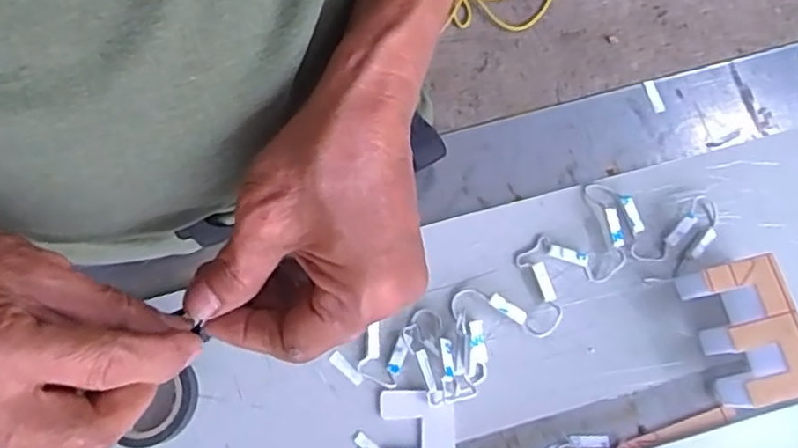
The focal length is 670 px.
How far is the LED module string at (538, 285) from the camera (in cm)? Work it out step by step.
Opposite edges: (385, 387), (717, 303)
Physical span ≈ 22.6 cm
Apparent span = √((717 - 385)² + (387 - 303)²) = 342 px
Depth = focal length × physical span / apparent span = 670 × 22.6 / 342 = 44.3 cm
